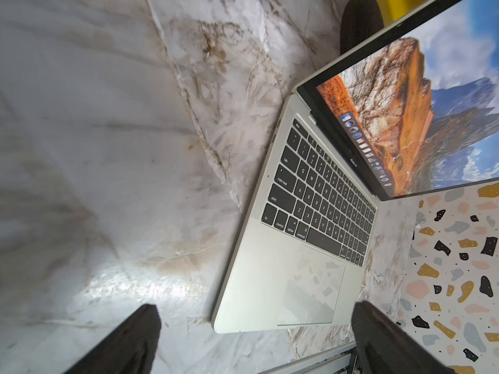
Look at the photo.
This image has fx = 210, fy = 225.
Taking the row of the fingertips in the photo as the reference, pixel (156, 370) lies below it.
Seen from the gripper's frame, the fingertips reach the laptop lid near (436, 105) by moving 16.9 centimeters to the right, 6.9 centimeters up and 14.9 centimeters forward.
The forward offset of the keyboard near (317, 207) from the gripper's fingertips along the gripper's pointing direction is 15.7 centimeters.
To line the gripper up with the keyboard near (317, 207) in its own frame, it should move 7.4 centimeters to the right and 3.9 centimeters down.
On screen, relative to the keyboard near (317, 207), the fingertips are lower.
